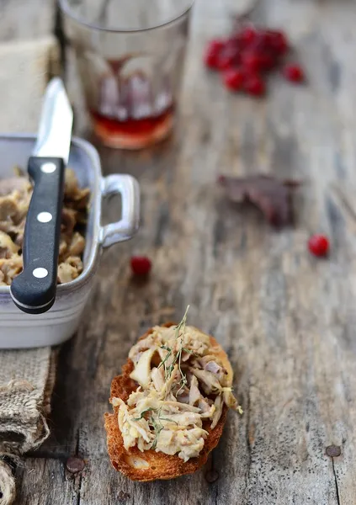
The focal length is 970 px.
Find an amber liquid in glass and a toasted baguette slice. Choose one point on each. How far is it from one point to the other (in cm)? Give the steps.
Amber liquid in glass: pixel (132, 112), depth ≈ 71.5 cm
Toasted baguette slice: pixel (151, 457), depth ≈ 50.4 cm
Difference in the image plane ≈ 21.1 cm
Depth difference = 71.5 - 50.4 = 21.1 cm
Distance = sqrt(difference in the image plane^2 + depth difference^2) = sqrt(21.1^2 + 21.1^2) = 29.8 cm
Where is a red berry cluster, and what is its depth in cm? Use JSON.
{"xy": [251, 59], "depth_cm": 79.0}
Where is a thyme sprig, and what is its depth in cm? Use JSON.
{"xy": [177, 353], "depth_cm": 52.4}
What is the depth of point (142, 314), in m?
0.605
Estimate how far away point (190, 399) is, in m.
0.515
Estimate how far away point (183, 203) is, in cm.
68.5
